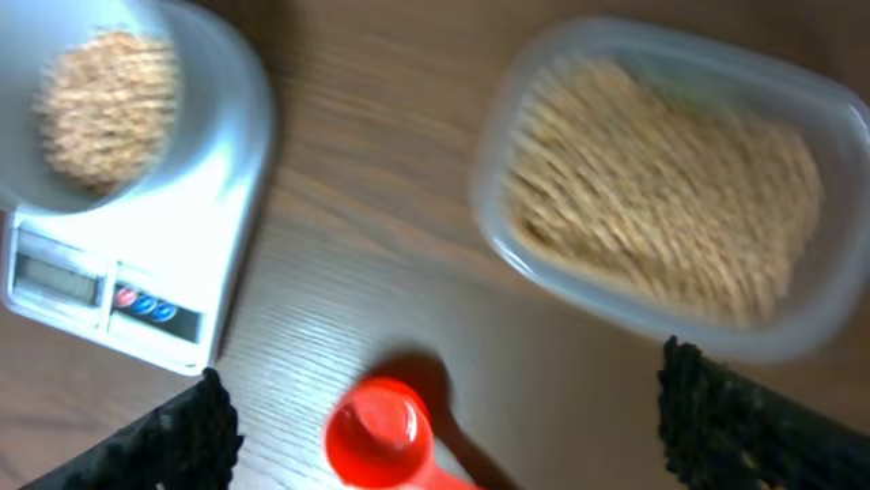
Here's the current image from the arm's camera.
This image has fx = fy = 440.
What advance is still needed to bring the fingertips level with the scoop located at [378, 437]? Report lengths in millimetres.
Approx. 130 mm.
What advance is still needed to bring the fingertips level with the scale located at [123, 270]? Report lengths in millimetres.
Approx. 173 mm.
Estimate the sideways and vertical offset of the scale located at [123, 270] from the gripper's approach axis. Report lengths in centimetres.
Move 19.8 cm left and 6.1 cm down.
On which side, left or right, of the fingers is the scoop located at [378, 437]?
That's left.
